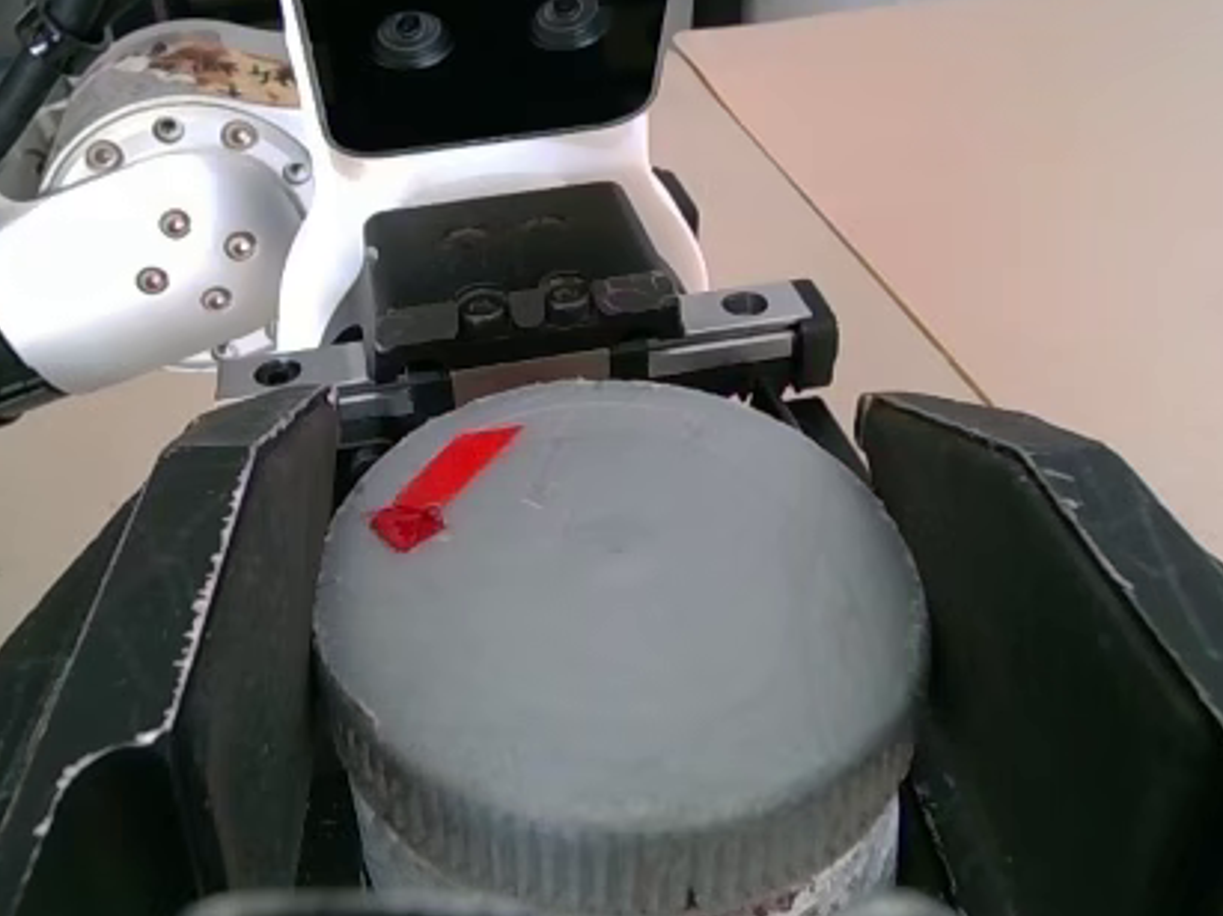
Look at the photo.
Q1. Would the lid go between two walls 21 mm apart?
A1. No

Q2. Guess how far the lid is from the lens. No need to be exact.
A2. Approx. 81 mm

